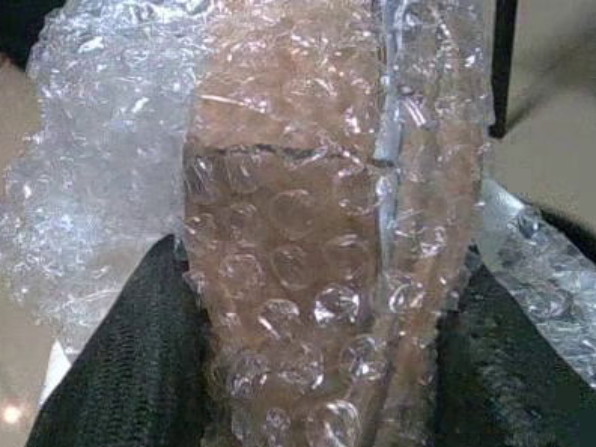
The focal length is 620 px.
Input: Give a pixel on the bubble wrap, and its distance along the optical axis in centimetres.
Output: (301, 187), 7 cm
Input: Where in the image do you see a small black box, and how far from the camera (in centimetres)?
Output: I can't answer that: there isn't a small black box in the photo.
